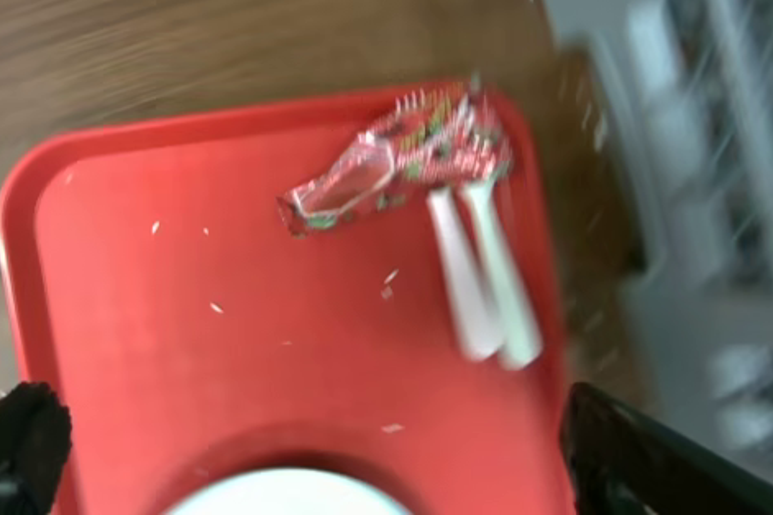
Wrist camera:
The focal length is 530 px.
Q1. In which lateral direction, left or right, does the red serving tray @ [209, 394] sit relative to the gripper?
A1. Left

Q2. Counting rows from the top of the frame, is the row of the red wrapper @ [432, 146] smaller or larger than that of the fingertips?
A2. Smaller

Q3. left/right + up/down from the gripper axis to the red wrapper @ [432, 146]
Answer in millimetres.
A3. Right 67 millimetres, down 23 millimetres

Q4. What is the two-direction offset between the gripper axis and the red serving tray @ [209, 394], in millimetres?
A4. Left 59 millimetres, down 147 millimetres

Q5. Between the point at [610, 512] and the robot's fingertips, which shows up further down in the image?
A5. The point at [610, 512]

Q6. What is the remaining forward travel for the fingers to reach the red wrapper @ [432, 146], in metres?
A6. 0.219 metres

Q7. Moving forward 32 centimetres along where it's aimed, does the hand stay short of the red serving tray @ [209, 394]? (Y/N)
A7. N

